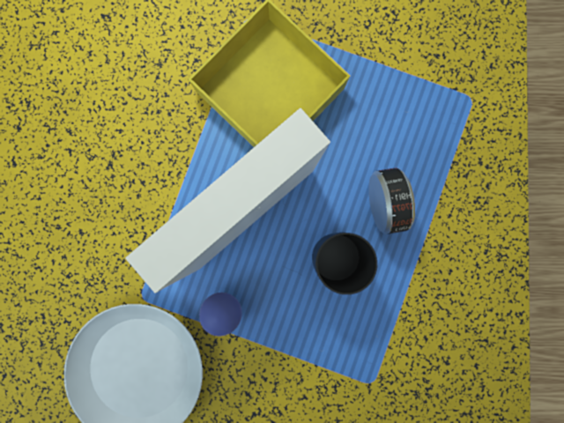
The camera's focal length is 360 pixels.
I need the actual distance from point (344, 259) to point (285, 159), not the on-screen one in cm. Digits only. 23
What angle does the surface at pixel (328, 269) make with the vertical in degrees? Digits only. 90
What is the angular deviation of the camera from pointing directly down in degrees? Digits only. 2
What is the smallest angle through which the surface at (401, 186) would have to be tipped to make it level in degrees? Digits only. 21
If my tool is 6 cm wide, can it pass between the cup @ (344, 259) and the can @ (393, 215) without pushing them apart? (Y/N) N
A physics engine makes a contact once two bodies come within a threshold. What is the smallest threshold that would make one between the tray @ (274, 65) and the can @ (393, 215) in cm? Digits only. 11
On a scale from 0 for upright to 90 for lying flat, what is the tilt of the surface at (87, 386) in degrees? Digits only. 57
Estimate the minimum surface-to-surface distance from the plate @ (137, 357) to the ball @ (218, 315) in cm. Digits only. 2
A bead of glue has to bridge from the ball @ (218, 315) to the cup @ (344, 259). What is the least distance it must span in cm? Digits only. 11
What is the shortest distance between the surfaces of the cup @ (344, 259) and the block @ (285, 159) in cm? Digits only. 8
